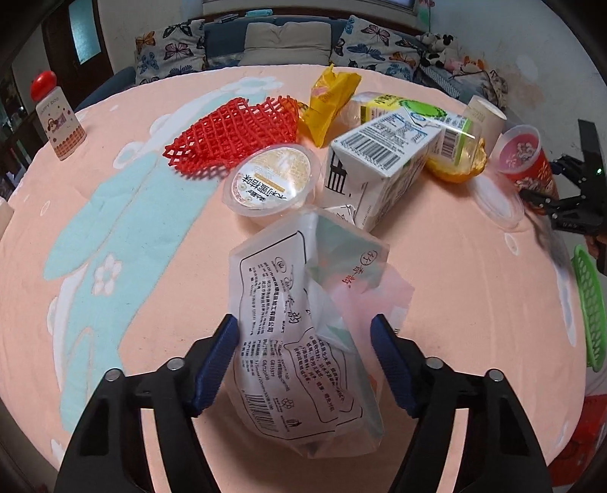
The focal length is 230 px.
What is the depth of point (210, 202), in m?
0.182
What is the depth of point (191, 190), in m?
0.189
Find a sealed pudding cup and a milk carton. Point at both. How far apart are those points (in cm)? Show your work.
Sealed pudding cup: at (273, 179), depth ≈ 15.1 cm
Milk carton: at (379, 166), depth ≈ 11.4 cm
Difference across the image ≈ 6.1 cm
Depth difference = 15.1 − 11.4 = 3.7 cm
Distance = √(difference across the image² + depth difference²) = √(6.1² + 3.7²) = 7.1 cm
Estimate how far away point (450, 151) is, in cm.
16.0
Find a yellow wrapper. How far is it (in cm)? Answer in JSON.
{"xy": [330, 98], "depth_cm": 18.0}
